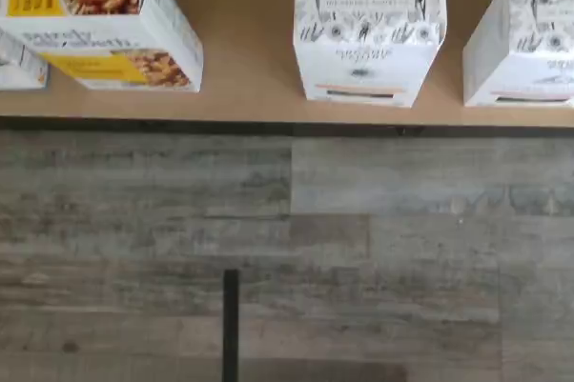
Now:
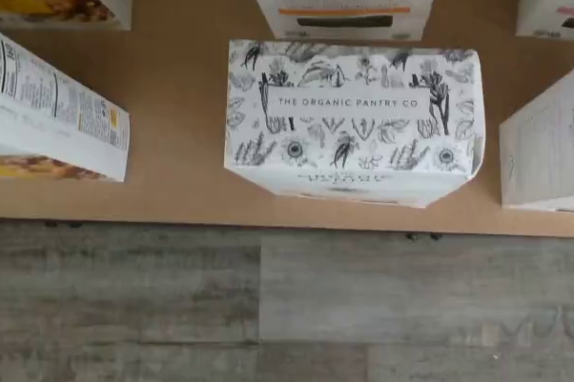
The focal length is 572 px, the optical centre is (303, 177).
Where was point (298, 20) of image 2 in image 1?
out of view
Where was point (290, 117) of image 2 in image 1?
[333, 12]
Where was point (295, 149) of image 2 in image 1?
[335, 31]
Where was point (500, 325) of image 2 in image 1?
[464, 199]
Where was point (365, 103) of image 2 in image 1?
[377, 2]
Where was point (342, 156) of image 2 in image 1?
[364, 35]
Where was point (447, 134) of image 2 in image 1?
[424, 20]
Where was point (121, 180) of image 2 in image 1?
[197, 91]
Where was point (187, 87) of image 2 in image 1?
[243, 26]
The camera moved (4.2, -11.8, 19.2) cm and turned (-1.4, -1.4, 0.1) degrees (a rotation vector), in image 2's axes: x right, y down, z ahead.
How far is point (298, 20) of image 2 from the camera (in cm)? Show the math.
Match in image 1: out of view, so can't triangulate
Depth by eye ≈ 42.2 cm
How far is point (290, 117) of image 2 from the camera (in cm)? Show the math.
Match in image 1: (333, 12)
Lens distortion: small
Corrected for the turn = (333, 12) rotated by (1.4, 1.4, -0.1) degrees = (347, -4)
Shift in y = -4 − 117 = -121 px
Pixels from centre = -4 − 177 = -181 px
Depth = (focal length × move down − pixels from centre × move ahead) / shift = (572 × (-11.8) − (-181) × 19.2) / (-121) = (-6749.6 − (-3475.2)) / (-121) = -3274.4 / (-121) = 27.1 cm
